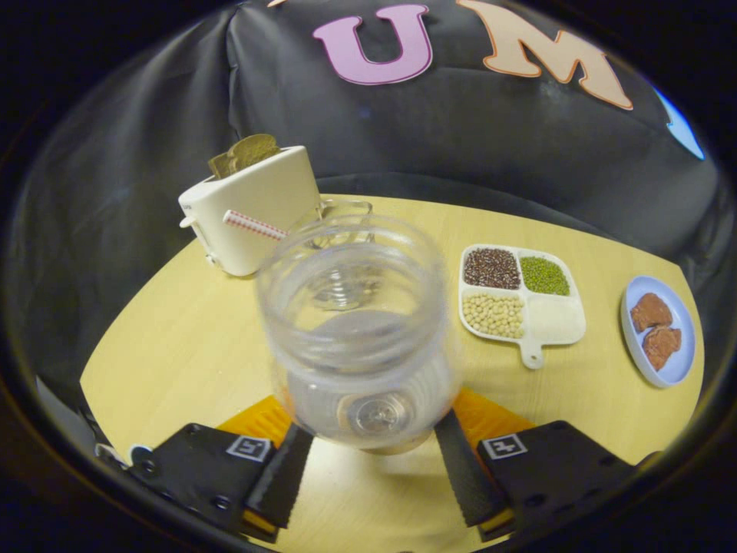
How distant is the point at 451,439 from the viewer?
3.22 inches

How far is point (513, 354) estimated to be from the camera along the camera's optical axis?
0.205 metres

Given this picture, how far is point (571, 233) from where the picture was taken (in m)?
0.326

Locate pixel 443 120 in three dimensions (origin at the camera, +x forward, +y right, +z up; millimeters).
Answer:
(431, 156, 394)

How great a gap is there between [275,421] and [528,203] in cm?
61.4

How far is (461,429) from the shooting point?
0.270ft

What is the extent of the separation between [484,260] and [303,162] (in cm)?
35.2

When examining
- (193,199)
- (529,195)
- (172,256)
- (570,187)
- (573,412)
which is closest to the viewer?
(573,412)

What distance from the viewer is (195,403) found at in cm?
21.8

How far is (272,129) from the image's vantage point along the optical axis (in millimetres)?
677

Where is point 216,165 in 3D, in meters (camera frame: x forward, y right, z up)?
(0.326, -0.256, 0.214)

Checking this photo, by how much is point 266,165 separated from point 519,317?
40.4cm

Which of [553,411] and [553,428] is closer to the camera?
[553,428]

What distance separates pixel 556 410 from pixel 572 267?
227 mm

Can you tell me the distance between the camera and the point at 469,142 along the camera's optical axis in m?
0.443

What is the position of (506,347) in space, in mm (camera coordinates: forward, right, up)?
(212, 135, -79)

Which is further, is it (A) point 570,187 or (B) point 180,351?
(A) point 570,187

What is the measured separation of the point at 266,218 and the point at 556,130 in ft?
1.865

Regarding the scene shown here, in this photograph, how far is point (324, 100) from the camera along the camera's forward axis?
52.5 centimetres

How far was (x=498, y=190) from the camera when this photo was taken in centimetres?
49.2

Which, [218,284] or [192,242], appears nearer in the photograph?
[218,284]

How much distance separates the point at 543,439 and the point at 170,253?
0.961 metres

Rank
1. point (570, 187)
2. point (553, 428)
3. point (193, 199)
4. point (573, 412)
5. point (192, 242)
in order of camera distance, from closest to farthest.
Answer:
point (553, 428)
point (573, 412)
point (193, 199)
point (570, 187)
point (192, 242)
